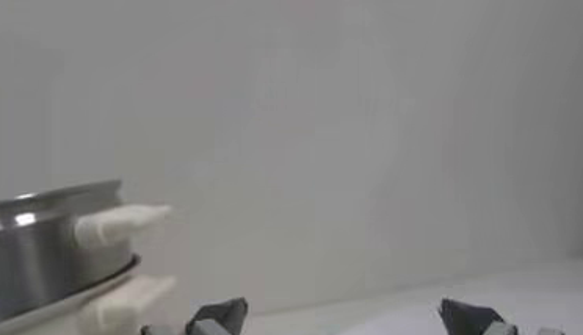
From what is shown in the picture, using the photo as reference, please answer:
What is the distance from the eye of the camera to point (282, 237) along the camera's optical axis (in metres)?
0.713

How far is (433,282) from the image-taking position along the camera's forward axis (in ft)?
2.316

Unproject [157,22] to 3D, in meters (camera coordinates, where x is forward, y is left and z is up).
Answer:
(0.705, 0.178, 0.193)

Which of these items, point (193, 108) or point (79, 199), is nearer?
point (79, 199)

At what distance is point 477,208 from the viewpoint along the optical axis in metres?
0.699

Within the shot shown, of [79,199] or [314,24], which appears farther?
[314,24]

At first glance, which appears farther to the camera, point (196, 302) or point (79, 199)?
point (196, 302)

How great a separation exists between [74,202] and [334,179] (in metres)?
0.396

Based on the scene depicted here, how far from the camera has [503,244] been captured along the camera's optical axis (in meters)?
0.700

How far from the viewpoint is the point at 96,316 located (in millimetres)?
362

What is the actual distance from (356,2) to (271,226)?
12.74 inches

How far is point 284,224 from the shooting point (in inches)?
28.02

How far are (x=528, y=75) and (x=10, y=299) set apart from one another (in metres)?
0.651

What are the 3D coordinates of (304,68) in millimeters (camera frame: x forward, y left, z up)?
(698, -19, 133)

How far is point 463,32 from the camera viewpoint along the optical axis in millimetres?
687

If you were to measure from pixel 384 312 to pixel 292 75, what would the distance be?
1.093ft

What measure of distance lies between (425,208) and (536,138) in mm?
182

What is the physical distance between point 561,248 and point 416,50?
0.345 metres

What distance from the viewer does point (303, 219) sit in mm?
710

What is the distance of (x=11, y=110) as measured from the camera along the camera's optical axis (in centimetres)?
72.7

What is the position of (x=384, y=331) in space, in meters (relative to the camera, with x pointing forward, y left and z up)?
(0.516, -0.096, -0.168)
